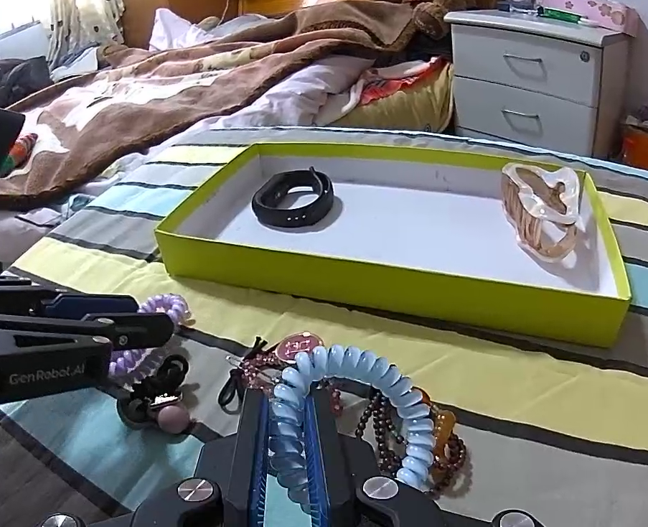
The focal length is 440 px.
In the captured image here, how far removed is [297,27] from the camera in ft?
4.13

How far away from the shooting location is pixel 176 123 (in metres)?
0.75

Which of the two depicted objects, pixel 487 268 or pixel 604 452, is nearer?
pixel 604 452

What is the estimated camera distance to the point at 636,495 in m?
0.13

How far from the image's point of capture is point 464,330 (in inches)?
8.63

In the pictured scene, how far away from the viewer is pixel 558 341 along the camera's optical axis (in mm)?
205

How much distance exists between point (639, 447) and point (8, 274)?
0.45 meters

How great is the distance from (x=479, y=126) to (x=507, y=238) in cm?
89.2

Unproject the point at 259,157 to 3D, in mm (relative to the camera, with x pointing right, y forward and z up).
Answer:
(-55, 378, 93)

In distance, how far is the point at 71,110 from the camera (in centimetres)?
102.5

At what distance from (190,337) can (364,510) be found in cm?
18.0

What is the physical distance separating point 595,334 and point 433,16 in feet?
3.50

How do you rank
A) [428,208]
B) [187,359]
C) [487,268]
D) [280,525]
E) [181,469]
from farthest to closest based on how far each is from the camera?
[428,208] → [487,268] → [187,359] → [181,469] → [280,525]

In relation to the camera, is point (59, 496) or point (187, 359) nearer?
point (59, 496)

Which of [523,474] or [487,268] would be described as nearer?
[523,474]

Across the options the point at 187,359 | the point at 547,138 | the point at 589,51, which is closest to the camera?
the point at 187,359

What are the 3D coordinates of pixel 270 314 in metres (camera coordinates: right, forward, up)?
(-0.029, 0.244, -0.028)

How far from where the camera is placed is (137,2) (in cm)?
204.2

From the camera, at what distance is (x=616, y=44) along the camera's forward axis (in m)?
0.82

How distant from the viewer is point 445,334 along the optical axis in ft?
0.72

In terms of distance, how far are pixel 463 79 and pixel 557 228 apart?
0.91m

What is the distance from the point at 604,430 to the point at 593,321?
2.17 inches

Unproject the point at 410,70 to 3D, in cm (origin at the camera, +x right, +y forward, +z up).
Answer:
(23.1, 106.3, 50.2)
